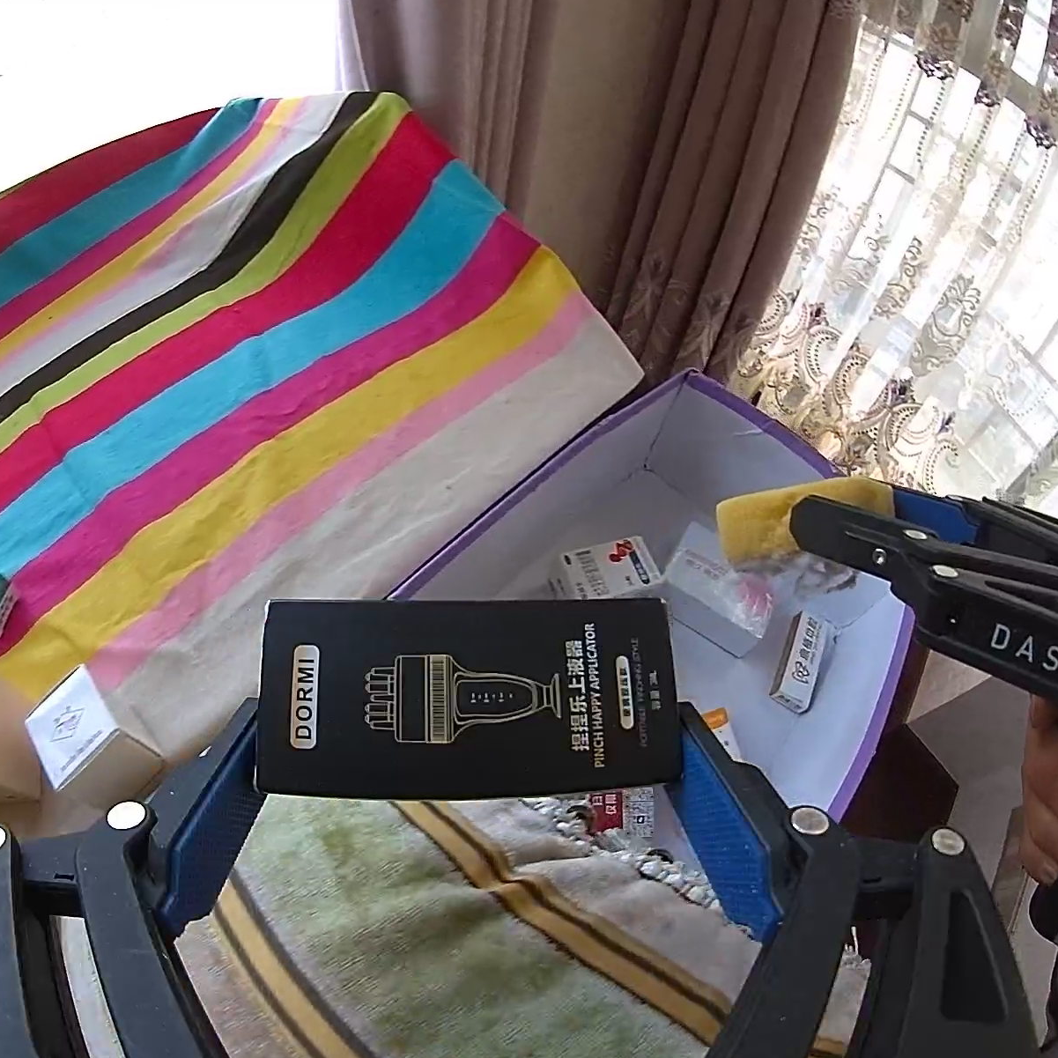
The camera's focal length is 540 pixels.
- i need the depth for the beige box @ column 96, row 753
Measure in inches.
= 6.2
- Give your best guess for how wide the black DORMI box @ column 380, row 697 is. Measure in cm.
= 3.7
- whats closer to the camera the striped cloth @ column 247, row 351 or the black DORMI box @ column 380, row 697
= black DORMI box
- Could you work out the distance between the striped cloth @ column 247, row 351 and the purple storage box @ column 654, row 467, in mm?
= 344
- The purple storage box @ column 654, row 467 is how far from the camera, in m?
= 0.451
